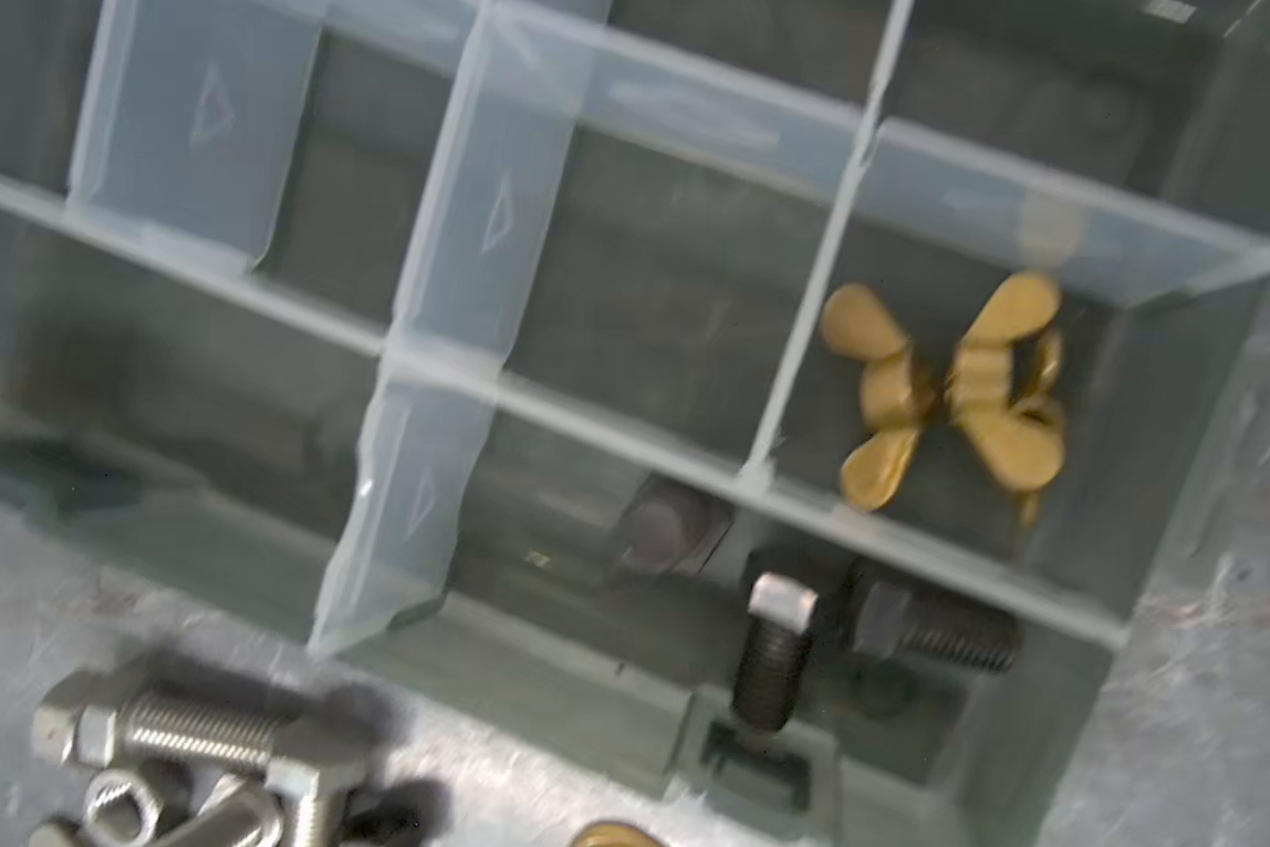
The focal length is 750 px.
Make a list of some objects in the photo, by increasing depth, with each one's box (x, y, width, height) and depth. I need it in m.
1. black hex bolt: [846, 566, 175, 106], 0.169 m
2. silver nut: [749, 571, 72, 65], 0.170 m
3. silver nut: [263, 716, 112, 82], 0.199 m

